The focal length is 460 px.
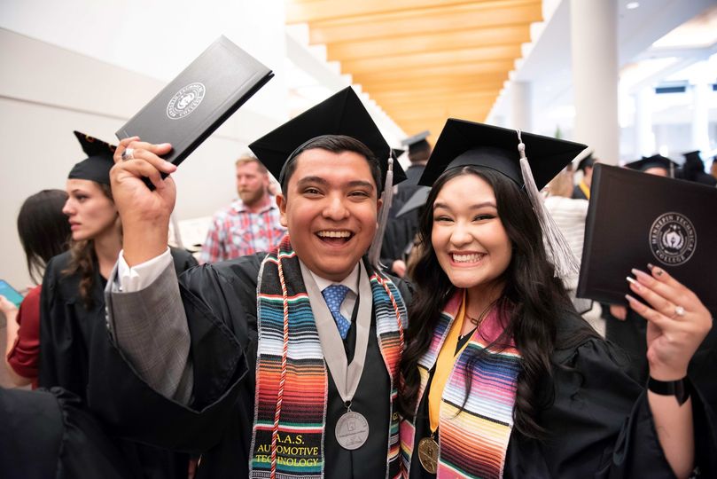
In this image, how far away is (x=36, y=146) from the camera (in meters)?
3.26

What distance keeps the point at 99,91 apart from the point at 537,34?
724 cm

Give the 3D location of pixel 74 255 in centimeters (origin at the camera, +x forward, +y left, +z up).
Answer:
(236, 146, -8)

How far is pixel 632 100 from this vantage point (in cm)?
1511

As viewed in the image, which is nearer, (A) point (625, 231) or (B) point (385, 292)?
(A) point (625, 231)

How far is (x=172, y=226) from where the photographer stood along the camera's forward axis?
4.09m

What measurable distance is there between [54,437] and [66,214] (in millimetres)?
1900

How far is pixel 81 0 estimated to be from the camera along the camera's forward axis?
3.64 m

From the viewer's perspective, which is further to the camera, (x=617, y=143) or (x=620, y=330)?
(x=617, y=143)

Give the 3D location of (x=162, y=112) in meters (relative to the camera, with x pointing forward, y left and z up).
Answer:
(1.31, 0.56, 0.36)

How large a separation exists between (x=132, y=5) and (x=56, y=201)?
2535 mm

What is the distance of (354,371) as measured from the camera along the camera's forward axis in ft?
4.93

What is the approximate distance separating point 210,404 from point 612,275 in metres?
1.08

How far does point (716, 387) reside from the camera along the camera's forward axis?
2.15 m

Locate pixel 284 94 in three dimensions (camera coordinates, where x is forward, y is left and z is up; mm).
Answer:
(7719, 1250, 2433)

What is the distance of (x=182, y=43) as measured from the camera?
508cm

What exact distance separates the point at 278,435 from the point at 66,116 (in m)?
3.32

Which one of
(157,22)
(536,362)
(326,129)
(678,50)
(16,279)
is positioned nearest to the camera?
(536,362)

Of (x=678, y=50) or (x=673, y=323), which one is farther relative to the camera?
(x=678, y=50)

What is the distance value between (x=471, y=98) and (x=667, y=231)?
16183 mm

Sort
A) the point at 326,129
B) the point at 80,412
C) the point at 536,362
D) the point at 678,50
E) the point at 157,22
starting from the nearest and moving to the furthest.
the point at 80,412
the point at 536,362
the point at 326,129
the point at 157,22
the point at 678,50

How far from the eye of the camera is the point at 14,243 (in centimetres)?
307

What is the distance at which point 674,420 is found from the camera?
1148mm
